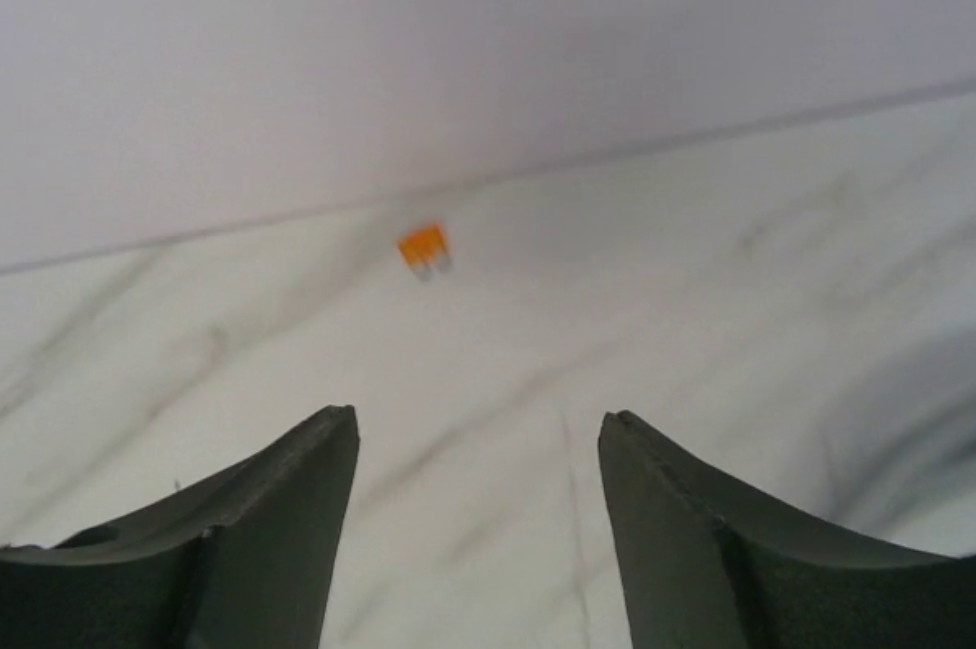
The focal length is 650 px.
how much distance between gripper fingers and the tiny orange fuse 14.0cm.
